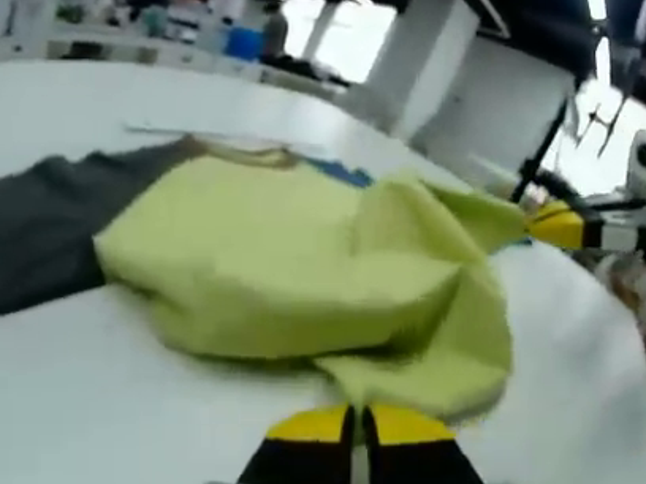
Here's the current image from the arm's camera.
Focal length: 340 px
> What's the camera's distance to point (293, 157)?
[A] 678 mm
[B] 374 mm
B
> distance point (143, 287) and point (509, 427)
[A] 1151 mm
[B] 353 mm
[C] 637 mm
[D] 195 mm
D
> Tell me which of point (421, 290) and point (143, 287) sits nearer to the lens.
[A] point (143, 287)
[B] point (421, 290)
A
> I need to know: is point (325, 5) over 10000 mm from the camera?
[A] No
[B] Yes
A
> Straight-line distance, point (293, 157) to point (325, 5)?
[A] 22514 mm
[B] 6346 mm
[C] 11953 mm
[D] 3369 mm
B
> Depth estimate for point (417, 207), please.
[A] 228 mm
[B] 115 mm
A
